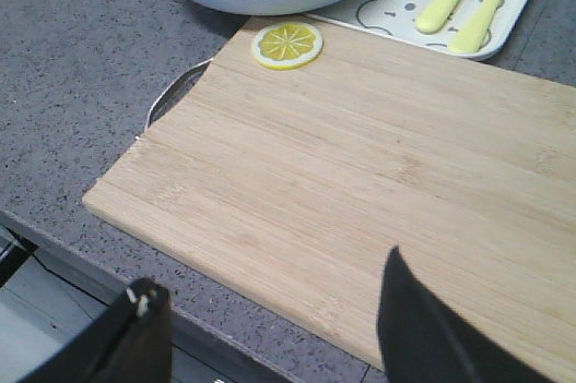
Query: how far should the hand go to the side and up or down to be in front of the lemon slice @ (286, 45)
In inches, please.
Result: 0.6 inches to the right, then 0.4 inches up
Query: Estimate the straight-line distance from the gripper tips to the wooden cutting board @ (279, 181). In inches, please.
Result: 9.6 inches
Query: Would the gripper still be short of the lemon slice @ (286, 45) after advancing 20 inches in the direction it points? Reply YES or NO.
Result: NO
